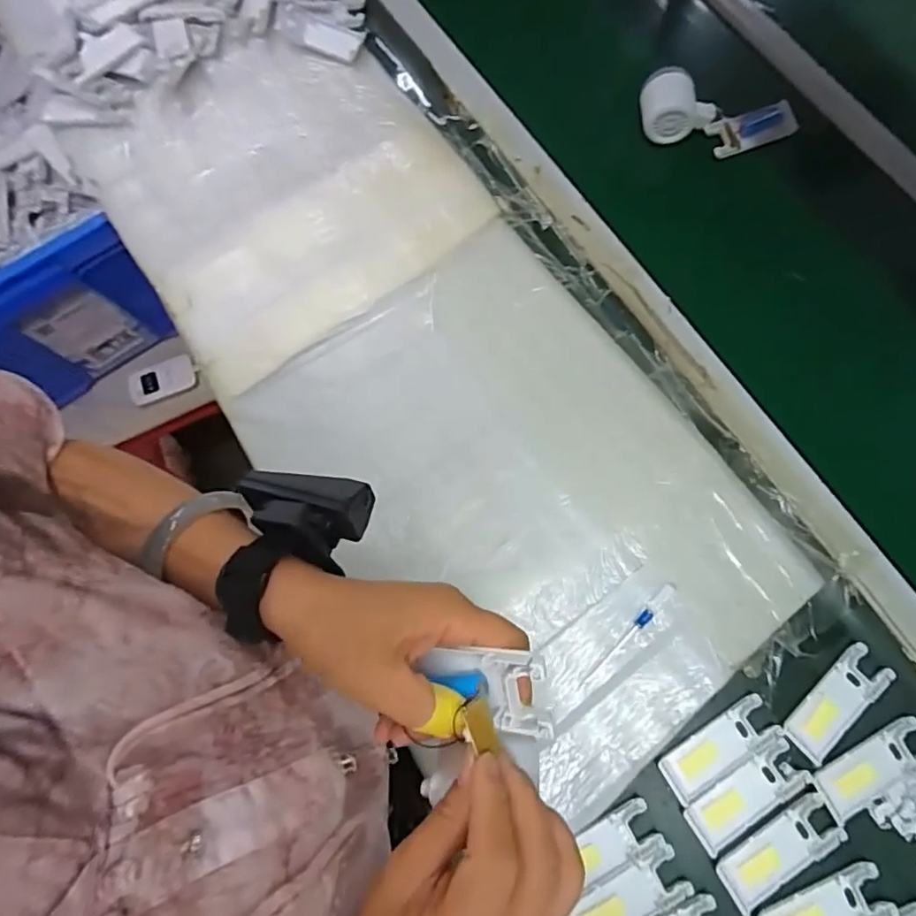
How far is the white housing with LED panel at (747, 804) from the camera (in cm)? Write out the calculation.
Opposite edges: (706, 851), (808, 772)
Real span ≈ 10.8 cm
Apparent span = √((808 − 706)² + (851 − 772)²) = 129 px
Focal length ≈ 580 px
Depth = focal length × real span ÷ apparent span = 580 × 10.8 ÷ 129 = 48.6 cm
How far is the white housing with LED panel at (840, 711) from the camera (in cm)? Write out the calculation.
Opposite edges: (869, 648), (789, 738)
Real span ≈ 10.4 cm
Apparent span = √((869 − 789)² + (738 − 648)²) = 120 px
Depth = focal length × real span ÷ apparent span = 580 × 10.4 ÷ 120 = 50.3 cm
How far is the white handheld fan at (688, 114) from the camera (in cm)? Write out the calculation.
Opposite edges: (643, 83), (796, 131)
Real span ≈ 18.1 cm
Apparent span = √((796 − 643)² + (131 − 83)²) = 160 px
Depth = focal length × real span ÷ apparent span = 580 × 18.1 ÷ 160 = 65.6 cm
